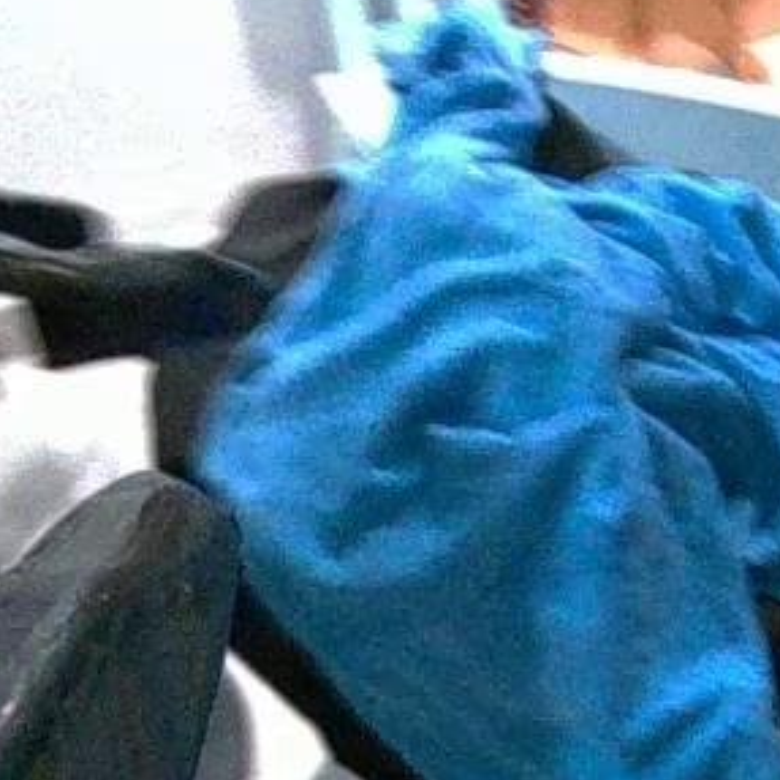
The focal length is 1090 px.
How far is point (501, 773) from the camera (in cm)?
35.1
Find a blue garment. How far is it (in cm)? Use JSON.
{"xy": [544, 419], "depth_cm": 32.4}
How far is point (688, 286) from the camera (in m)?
0.384
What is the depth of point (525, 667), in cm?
33.3
